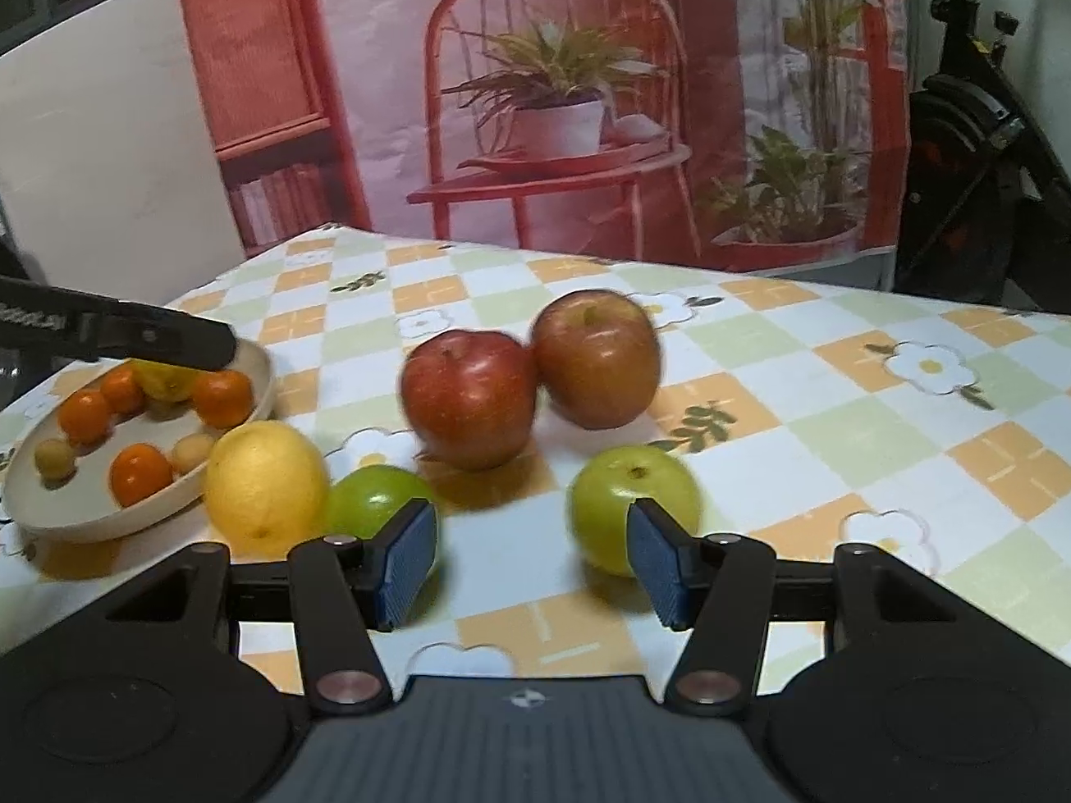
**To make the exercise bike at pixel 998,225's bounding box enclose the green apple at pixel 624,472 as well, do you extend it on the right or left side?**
left

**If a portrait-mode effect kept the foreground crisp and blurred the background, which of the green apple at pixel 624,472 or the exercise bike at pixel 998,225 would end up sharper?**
the green apple

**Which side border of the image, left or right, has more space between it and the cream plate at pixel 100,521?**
right

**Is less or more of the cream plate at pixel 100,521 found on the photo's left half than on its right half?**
more

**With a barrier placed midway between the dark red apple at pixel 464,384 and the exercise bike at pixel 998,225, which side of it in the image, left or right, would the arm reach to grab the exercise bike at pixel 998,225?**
right

